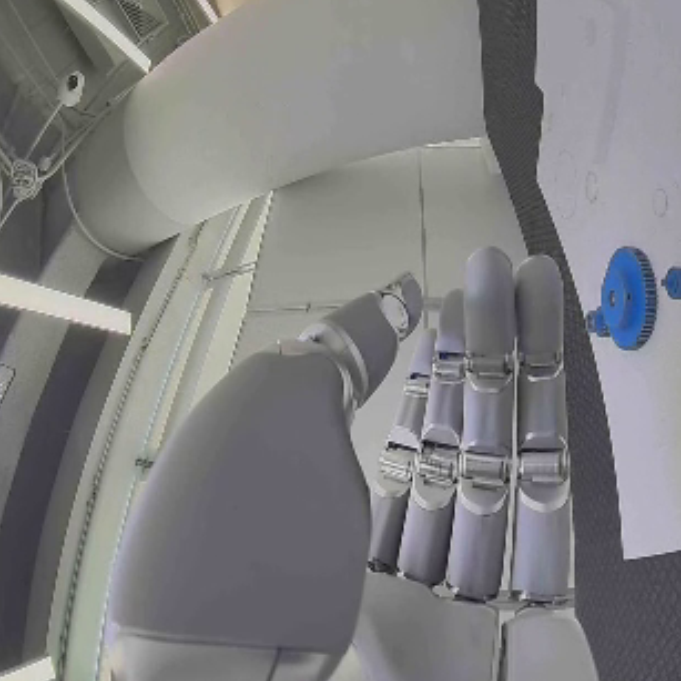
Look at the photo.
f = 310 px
How far is it from the surface at x=209, y=262 over to the surface at x=167, y=260?
A: 0.37 m
B: 0.25 m
C: 0.84 m
D: 0.56 m

A

what is distance between the surface at x=444, y=171 and the surface at x=289, y=307
A: 0.46 m
B: 1.00 m
C: 0.21 m

B

Along the viewing direction, how far away is the surface at x=200, y=240?
A: 3.95 m
B: 1.95 m

B

